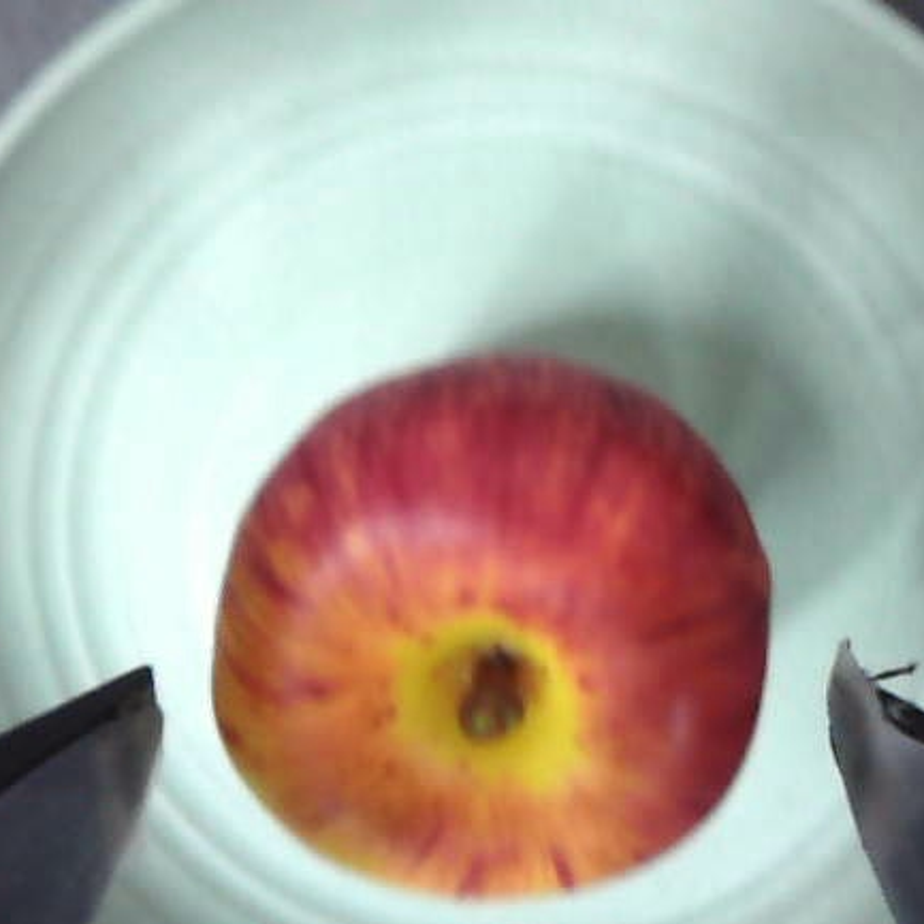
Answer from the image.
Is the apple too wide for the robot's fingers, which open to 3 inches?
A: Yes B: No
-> B: No
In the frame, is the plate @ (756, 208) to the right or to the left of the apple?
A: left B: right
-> B: right
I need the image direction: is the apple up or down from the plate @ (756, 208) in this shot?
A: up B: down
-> B: down
